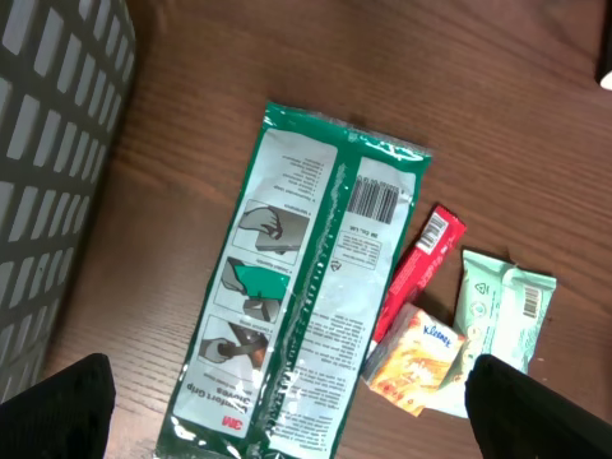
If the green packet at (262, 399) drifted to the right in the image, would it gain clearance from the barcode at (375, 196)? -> no
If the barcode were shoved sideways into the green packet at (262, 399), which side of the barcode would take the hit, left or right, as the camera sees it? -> left
